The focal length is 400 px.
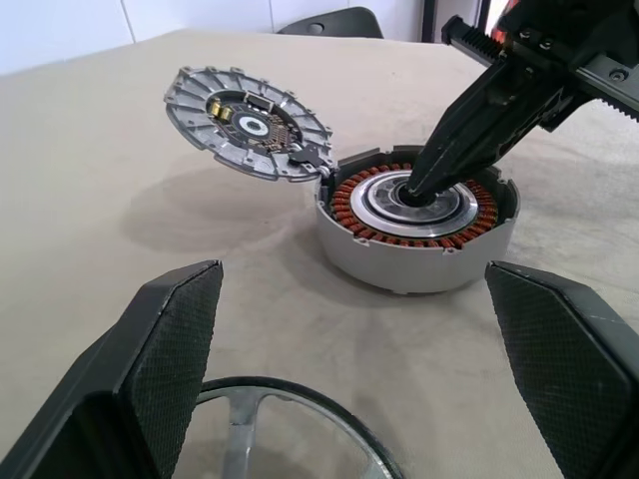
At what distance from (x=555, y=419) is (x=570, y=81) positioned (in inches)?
5.42

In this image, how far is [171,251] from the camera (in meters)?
0.199

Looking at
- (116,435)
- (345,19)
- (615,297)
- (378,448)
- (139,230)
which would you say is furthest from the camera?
(345,19)

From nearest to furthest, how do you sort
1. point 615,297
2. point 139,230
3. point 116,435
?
point 116,435, point 615,297, point 139,230

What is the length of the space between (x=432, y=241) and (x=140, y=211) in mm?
169

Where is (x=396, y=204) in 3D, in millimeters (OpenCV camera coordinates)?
(36, -17, 179)

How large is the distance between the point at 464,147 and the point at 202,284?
13.1 cm

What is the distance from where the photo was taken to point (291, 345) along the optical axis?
0.493ft

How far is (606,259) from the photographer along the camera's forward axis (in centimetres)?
17.8

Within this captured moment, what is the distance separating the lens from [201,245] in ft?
0.665

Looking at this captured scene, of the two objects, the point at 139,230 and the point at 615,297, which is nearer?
the point at 615,297

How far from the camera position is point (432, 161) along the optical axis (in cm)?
17.5

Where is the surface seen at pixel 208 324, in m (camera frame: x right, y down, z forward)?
(-0.026, 0.020, 0.091)

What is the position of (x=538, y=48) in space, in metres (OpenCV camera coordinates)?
(0.086, -0.076, 0.150)

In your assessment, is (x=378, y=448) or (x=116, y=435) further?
(x=378, y=448)

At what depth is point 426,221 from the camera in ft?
0.557

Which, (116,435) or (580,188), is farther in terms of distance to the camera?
(580,188)

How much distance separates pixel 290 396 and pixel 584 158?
0.249 m

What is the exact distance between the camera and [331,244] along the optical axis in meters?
0.171

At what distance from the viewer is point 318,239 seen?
202 mm

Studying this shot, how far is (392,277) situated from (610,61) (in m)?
0.115

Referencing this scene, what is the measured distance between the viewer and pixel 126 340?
0.062 m

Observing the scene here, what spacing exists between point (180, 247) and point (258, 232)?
0.041 meters
